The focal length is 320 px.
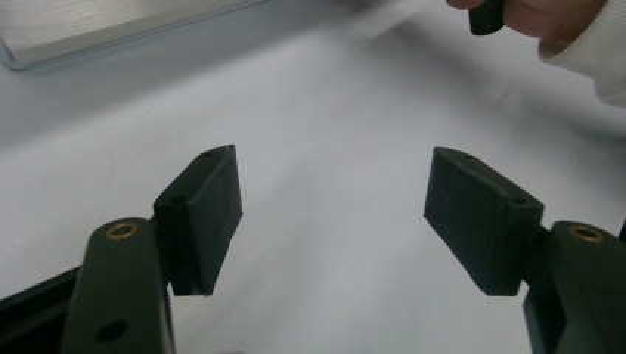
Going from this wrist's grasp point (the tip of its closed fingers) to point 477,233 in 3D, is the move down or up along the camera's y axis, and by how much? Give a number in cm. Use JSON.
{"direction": "down", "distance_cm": 1.9}

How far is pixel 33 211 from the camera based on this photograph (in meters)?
0.141

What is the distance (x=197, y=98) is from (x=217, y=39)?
0.189 feet

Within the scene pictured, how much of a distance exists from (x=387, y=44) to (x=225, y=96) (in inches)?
5.95

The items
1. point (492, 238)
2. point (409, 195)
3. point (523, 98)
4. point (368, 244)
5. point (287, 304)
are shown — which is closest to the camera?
point (492, 238)

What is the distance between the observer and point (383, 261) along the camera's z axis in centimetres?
17.1

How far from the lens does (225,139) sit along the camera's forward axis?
7.30 inches

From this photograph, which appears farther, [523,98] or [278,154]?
[523,98]

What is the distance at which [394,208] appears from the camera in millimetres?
190

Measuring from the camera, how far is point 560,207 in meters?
0.226

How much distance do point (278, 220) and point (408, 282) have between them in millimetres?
76

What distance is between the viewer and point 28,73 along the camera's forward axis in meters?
0.175

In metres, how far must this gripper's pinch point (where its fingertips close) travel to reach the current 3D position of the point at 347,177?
0.087

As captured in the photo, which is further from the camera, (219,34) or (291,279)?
(219,34)

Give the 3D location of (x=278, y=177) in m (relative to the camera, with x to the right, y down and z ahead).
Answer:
(-0.020, 0.000, 0.181)

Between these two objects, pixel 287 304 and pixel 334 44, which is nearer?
pixel 287 304

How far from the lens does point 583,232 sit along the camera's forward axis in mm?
69

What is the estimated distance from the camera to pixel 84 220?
145 mm

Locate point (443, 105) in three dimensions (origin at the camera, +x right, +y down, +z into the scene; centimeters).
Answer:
(10.2, -5.6, 25.0)

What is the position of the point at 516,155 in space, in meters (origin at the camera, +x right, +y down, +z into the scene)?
(0.154, -0.016, 0.242)

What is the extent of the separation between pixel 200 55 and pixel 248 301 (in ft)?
0.529

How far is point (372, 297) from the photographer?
6.27 inches

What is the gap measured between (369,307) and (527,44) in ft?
1.093

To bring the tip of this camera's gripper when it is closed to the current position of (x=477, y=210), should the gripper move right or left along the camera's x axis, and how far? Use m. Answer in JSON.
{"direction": "right", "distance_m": 0.038}

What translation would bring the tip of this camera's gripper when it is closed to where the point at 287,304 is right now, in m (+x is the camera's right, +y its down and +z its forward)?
(-0.017, 0.063, 0.040)

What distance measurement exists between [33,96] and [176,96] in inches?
2.79

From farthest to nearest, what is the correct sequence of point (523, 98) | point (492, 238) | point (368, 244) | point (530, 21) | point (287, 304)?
point (523, 98), point (530, 21), point (368, 244), point (287, 304), point (492, 238)
